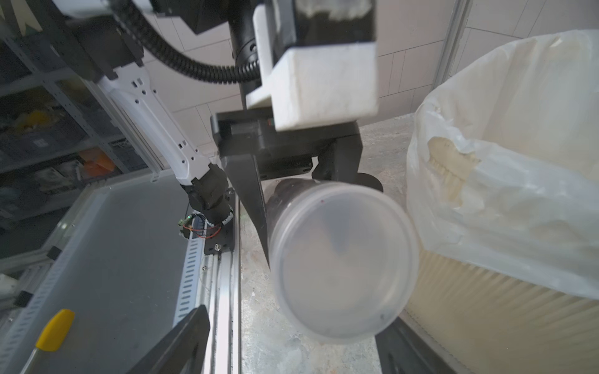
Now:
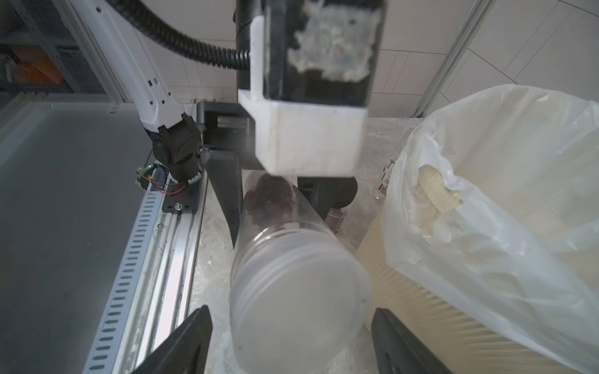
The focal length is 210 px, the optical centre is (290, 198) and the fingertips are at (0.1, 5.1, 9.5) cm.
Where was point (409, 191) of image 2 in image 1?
[427, 169]
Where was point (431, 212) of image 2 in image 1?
[455, 183]
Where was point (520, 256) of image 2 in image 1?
[561, 196]
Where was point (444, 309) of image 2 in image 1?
[508, 287]
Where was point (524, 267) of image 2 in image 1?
[570, 208]
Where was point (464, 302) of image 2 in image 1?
[525, 270]
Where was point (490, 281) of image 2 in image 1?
[543, 237]
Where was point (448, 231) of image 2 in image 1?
[478, 196]
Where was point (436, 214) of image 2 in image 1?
[461, 183]
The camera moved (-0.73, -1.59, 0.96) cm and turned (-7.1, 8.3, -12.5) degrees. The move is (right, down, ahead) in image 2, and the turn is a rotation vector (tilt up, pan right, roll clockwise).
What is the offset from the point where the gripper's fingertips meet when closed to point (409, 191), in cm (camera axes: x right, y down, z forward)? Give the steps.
Match in image 1: (427, 169)
Lens distortion: small
With the camera's turn undone = (427, 169) rotated by (7.1, -8.3, 12.5) degrees = (394, 171)
Parallax in y = 171 − 191 = -20 px
Pixels from centre = 171 − 198 = -27 px
Depth = (focal length × move down − pixels from centre × move ahead) / parallax = (210 × (-1.59) − (-27) × 0.96) / (-20) = (-333.9 − (-25.92)) / (-20) = -307.98 / (-20) = 15.4 cm
Right of the camera = (x − centre x) × depth / focal length = (409 − 290) × 15.4 / 210 = 8.7 cm
Down from the camera = (y − centre y) × depth / focal length = (191 − 198) × 15.4 / 210 = -0.5 cm
Offset = (right, down, depth) − fingertips = (8.7, -0.5, 15.4) − (0.1, 5.1, 9.5) = (8.6, -5.6, 5.9) cm
Is that point where the fingertips would close? no
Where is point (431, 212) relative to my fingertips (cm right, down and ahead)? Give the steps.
Match in image 1: (455, 183)
Lens distortion: small
With the camera's turn undone = (455, 183) rotated by (7.1, -8.3, 12.5) degrees = (414, 189)
Parallax in y = 189 − 212 = -23 px
Pixels from centre = 189 − 198 = -9 px
Depth = (focal length × move down − pixels from centre × move ahead) / parallax = (210 × (-1.59) − (-9) × 0.96) / (-23) = (-333.9 − (-8.64)) / (-23) = -325.26 / (-23) = 14.1 cm
Right of the camera = (x − centre x) × depth / focal length = (431 − 290) × 14.1 / 210 = 9.5 cm
Down from the camera = (y − centre y) × depth / focal length = (212 − 198) × 14.1 / 210 = 0.9 cm
Offset = (right, down, depth) − fingertips = (9.5, 0.9, 14.1) − (0.1, 5.1, 9.5) = (9.4, -4.2, 4.6) cm
Is that point where the fingertips would close? no
